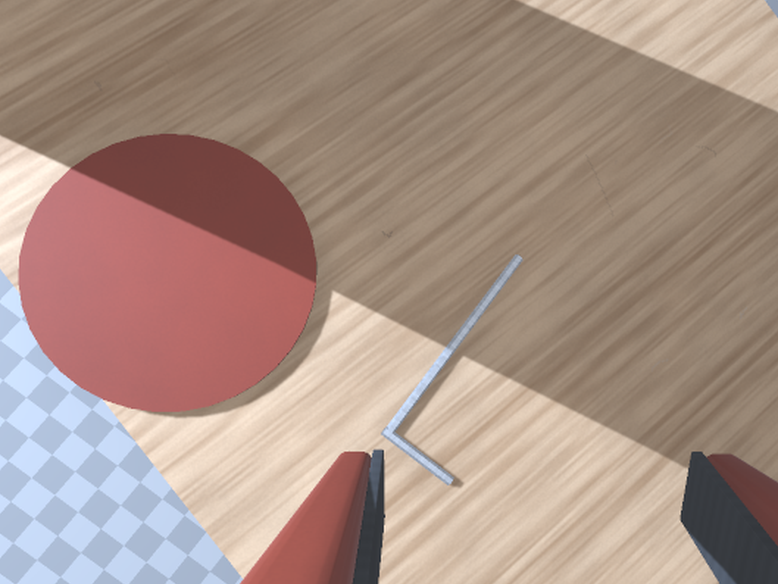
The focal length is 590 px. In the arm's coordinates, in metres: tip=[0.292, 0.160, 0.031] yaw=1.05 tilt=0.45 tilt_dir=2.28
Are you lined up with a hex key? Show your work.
Hex key: at (436, 371)
Going straight down, the gripper lands at: (448, 435)
Offset right in the picture ~ -0.005 m
Offset up in the picture ~ 0.023 m
Picture right, in the arm's axes = (cos(yaw), sin(yaw)) = (cos(1.05), sin(1.05)) = (0.498, 0.867)
Picture up, in the arm's axes = (-sin(yaw), cos(yaw)) = (-0.867, 0.498)
Move = offset right * picture right + offset up * picture up = -0.005 * (0.498, 0.867) + 0.023 * (-0.867, 0.498) = (-0.022, 0.007) m
Target = tip + move = (0.292, 0.160) + (-0.022, 0.007) = (0.270, 0.167) m
Length of the move = sqrt((-0.022)**2 + 0.007**2) = 0.023 m
Lined up (within 0.02 m)? 0.023 >= 0.02, so no
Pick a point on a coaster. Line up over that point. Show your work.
Coaster: at (166, 272)
Going straight down, the gripper lands at: (448, 435)
Offset right in the picture ~ -0.095 m
Offset up in the picture ~ 0.055 m
Picture right, in the arm's axes = (cos(yaw), sin(yaw)) = (cos(1.05), sin(1.05)) = (0.498, 0.867)
Picture up, in the arm's axes = (-sin(yaw), cos(yaw)) = (-0.867, 0.498)
Move = offset right * picture right + offset up * picture up = -0.095 * (0.498, 0.867) + 0.055 * (-0.867, 0.498) = (-0.095, -0.055) m
Target = tip + move = (0.292, 0.160) + (-0.095, -0.055) = (0.197, 0.105) m
Length of the move = sqrt((-0.095)**2 + (-0.055)**2) = 0.110 m
Already lined up (within 0.02 m)? 0.110 >= 0.02, so no
